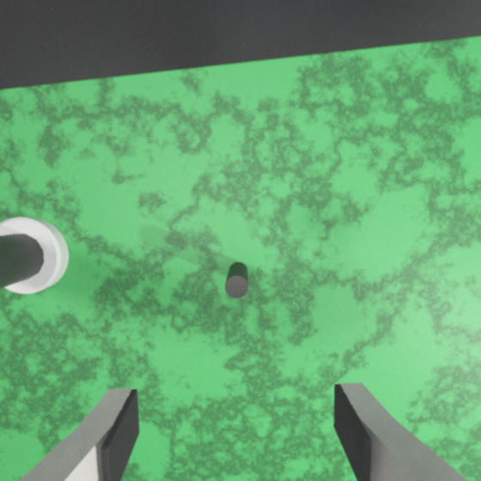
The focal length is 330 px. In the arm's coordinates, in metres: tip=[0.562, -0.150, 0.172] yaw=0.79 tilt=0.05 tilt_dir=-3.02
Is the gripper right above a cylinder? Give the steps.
Cylinder: pixel (237, 280)
Where the gripper would land: (242, 278)
Offset right in the image: about -0.005 m
Offset up in the image: about -0.002 m
Image right, in the arm's axes = (cos(yaw), sin(yaw)) = (cos(0.79), sin(0.79)) = (0.704, 0.710)
Image up, in the arm's axes = (-sin(yaw), cos(yaw)) = (-0.710, 0.704)
Move = offset right * image right + offset up * image up = -0.005 * (0.704, 0.710) + (-0.002) * (-0.710, 0.704) = (-0.002, -0.005) m
New position = tip + move = (0.562, -0.150) + (-0.002, -0.005) = (0.560, -0.155) m
Distance to move = sqrt((-0.002)^2 + (-0.005)^2) = 0.005 m
Lined up (within 0.02 m)? 0.005 < 0.02, so yes
